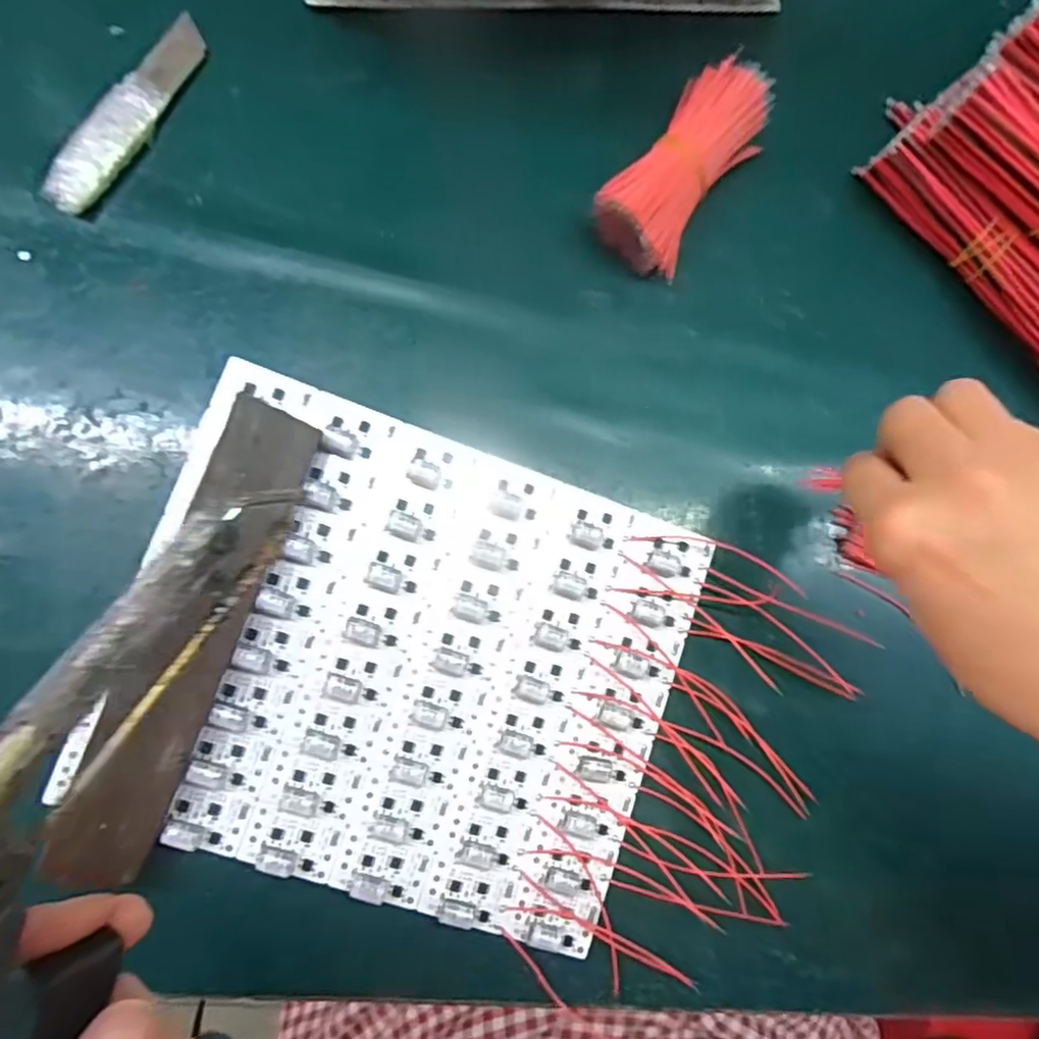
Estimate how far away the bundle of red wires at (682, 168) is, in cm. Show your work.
Edges: (757, 66), (624, 261)
Real size parallel to the image plane: about 11.4 cm
Apparent size = sqrt((757 - 624)^2 + (261 - 66)^2) = 236 px
Focal length: about 670 px
Depth = focal length * real size / apparent size = 670 * 11.4 / 236 = 32.4 cm
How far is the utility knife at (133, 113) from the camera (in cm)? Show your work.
Edges: (198, 29), (52, 205)
Real size parallel to the image plane: about 10.0 cm
Apparent size = sqrt((198 - 52)^2 + (205 - 29)^2) = 229 px
Depth = focal length * real size / apparent size = 670 * 10.0 / 229 = 29.3 cm
